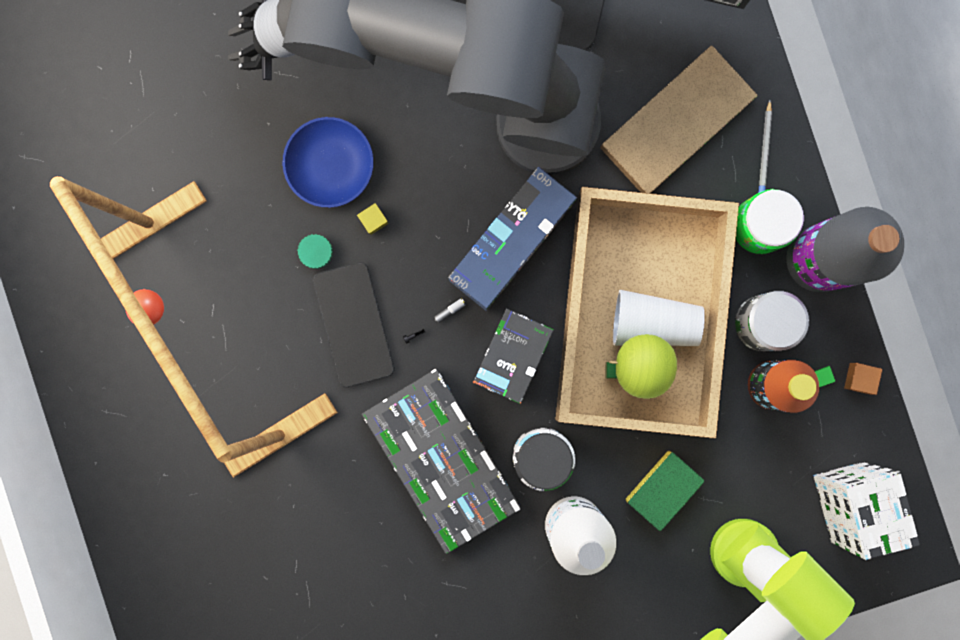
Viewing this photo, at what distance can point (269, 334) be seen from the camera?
6.227 feet

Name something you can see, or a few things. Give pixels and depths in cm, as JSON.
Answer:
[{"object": "sponge", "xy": [664, 490], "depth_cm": 185.4}, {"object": "box", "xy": [866, 510], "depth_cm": 172.0}]

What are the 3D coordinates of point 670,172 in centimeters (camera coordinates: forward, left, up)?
(187.3, -24.9, 19.3)

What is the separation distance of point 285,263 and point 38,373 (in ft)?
1.171

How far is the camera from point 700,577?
188.8cm

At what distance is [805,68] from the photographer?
102.58 inches

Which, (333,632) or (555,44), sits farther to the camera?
(333,632)

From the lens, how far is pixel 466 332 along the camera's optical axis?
1898 mm

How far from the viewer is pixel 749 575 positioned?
5.611ft

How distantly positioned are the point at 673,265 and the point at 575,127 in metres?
0.295

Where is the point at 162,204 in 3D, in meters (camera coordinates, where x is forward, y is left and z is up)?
(1.891, 0.419, 0.152)

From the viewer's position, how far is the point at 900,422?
1.894 metres

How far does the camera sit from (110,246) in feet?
6.200

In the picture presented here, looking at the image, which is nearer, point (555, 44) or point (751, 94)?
point (555, 44)

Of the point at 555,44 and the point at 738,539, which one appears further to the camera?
the point at 738,539

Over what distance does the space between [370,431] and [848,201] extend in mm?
1134

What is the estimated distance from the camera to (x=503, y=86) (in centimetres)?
148.3

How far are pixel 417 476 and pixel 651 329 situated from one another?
357mm
